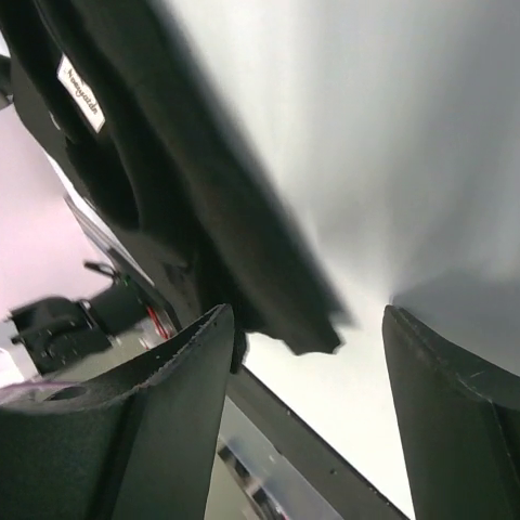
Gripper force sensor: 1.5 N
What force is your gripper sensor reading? 1.5 N
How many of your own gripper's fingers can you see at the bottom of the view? Two
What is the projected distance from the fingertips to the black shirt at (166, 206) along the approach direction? 0.07 meters
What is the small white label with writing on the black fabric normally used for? Showing the brand name
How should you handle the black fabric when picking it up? Pinch it gently without tearing it
